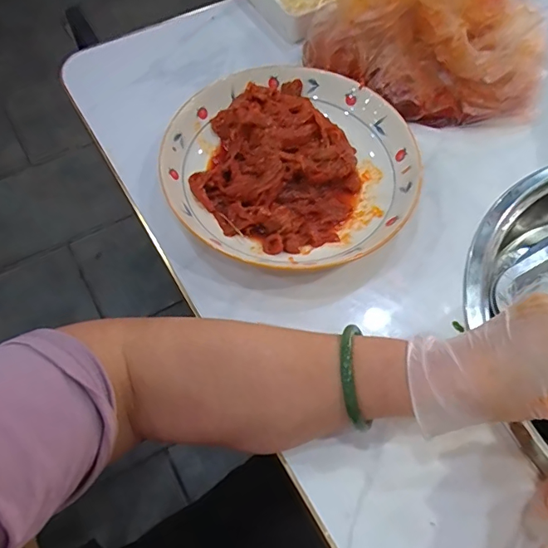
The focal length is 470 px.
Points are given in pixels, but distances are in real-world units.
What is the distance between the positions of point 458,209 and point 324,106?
0.524 feet

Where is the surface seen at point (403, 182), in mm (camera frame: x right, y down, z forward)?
(117, -82, 424)

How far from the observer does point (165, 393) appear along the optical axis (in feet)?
0.988

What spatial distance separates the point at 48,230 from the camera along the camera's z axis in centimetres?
120.6

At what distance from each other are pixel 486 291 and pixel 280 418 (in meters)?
0.224

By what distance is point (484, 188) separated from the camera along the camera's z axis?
0.463 m

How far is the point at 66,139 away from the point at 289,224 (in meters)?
1.104

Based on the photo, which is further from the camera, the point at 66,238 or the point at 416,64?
the point at 66,238

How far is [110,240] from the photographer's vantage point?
1223 mm

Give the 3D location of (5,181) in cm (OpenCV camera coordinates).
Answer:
(-70.1, -24.2, 123.4)

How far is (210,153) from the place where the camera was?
0.453m

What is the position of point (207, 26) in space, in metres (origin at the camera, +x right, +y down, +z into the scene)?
(-0.078, -0.289, 0.552)

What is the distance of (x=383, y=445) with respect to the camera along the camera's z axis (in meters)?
0.349

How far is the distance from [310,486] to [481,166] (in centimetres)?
34.8

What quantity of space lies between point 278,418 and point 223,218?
18.2 cm

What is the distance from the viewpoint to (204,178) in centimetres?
41.6

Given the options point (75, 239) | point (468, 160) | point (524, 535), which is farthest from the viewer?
point (75, 239)

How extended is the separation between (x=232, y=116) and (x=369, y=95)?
0.135 meters

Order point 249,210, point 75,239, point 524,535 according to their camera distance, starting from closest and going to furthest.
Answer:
1. point 524,535
2. point 249,210
3. point 75,239

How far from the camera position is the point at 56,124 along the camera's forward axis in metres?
1.269

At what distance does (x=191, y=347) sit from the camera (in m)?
0.310

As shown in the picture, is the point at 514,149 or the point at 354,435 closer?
the point at 354,435

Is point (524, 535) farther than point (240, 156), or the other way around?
point (240, 156)
